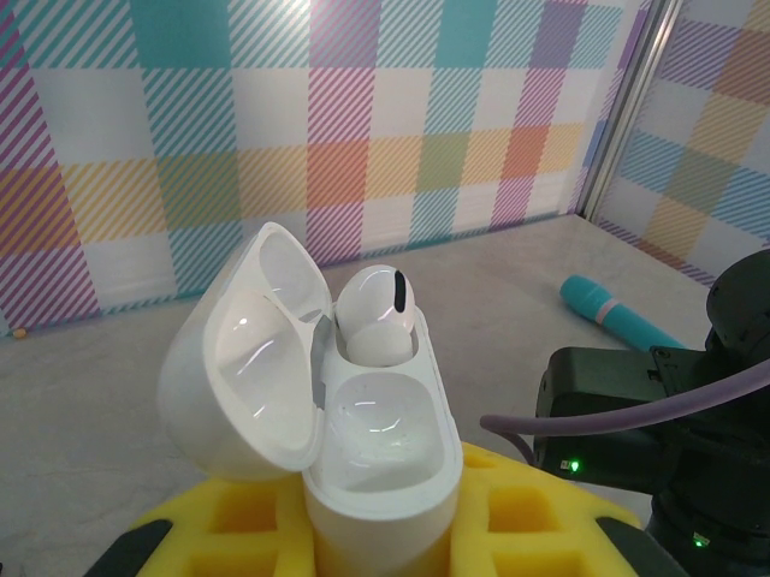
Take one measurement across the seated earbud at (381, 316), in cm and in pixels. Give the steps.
Physical span ≈ 1.4 cm
Edge pixels: (336, 316), (413, 316)
Span in the image = 413 − 336 = 77 px
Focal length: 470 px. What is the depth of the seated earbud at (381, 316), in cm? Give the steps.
Distance = focal length × physical span / span in the image = 470 × 1.4 / 77 = 8.5 cm
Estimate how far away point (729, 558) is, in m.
0.230
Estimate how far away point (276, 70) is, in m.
0.514
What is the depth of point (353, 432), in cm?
6.7
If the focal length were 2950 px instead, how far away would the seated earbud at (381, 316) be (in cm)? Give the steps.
Distance = focal length × physical span / span in the image = 2950 × 1.4 / 77 = 53.6 cm
